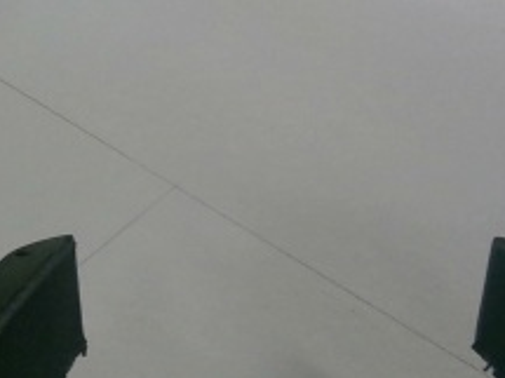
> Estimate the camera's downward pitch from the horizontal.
46 degrees
